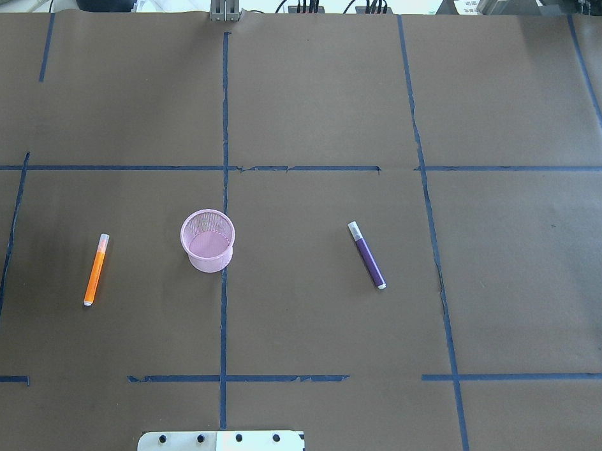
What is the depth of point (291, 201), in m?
0.872
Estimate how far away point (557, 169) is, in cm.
89.8
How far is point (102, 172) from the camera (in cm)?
89.2
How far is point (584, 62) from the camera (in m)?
0.996
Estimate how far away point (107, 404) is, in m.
0.737
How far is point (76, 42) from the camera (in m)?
0.999
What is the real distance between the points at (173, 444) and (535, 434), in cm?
59.1
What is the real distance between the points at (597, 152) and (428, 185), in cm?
37.0
